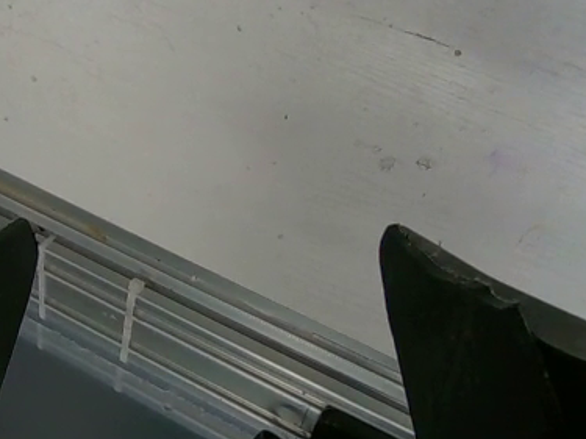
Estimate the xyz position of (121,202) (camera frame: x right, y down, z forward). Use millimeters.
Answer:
(-95, -9, 331)

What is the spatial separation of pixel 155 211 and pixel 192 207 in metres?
0.025

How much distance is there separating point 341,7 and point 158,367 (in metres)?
0.257

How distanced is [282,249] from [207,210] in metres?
0.043

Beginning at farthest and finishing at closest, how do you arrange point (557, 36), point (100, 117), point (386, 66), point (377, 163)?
point (100, 117) > point (377, 163) > point (386, 66) > point (557, 36)

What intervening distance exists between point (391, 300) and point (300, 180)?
143mm

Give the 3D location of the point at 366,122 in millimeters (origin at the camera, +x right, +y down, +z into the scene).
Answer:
(30, -41, 260)

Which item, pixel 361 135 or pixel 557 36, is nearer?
pixel 557 36

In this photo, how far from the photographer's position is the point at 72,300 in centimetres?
39.3

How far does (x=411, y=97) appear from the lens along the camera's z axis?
248 millimetres

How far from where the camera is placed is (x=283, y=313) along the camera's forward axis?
33.0 cm

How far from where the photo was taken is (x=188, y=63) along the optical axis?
27.3 cm

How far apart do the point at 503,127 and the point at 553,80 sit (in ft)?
0.081

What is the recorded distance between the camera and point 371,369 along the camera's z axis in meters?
0.330

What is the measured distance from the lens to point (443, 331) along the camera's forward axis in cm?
11.3

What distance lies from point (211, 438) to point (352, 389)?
0.375 feet

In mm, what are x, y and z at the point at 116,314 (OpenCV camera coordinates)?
(-111, 60, 383)

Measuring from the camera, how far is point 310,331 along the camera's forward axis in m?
0.331

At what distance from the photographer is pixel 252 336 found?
0.350 metres

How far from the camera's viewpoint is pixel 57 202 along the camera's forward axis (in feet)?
1.149

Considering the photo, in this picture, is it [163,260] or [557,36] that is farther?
[163,260]

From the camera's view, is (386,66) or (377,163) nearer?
(386,66)

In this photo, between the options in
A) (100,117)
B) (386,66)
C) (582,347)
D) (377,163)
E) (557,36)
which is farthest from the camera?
(100,117)
